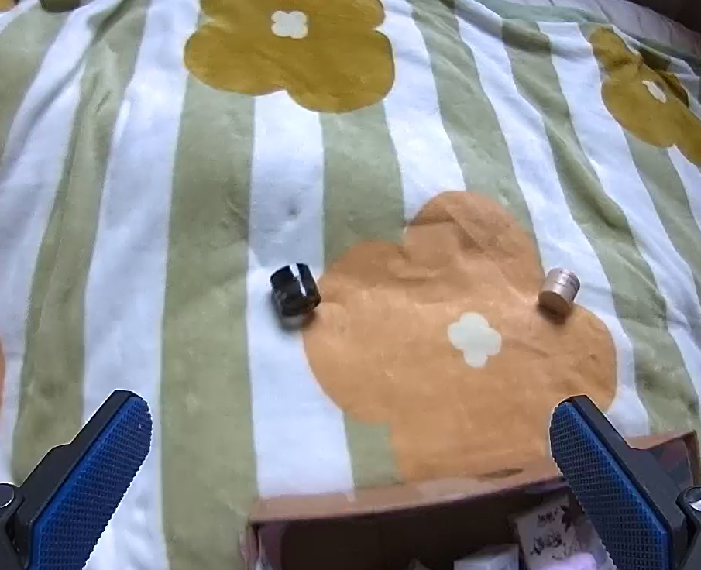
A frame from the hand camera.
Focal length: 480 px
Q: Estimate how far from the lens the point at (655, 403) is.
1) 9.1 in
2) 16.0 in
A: 2) 16.0 in
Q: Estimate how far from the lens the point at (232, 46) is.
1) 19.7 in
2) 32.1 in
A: 1) 19.7 in
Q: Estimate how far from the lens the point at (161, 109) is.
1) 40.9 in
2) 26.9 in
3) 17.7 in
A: 3) 17.7 in
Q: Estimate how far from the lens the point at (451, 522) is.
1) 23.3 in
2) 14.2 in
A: 2) 14.2 in
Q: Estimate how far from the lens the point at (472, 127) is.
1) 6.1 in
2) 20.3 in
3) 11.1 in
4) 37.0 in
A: 2) 20.3 in
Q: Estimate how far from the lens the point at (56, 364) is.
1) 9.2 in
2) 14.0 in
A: 2) 14.0 in
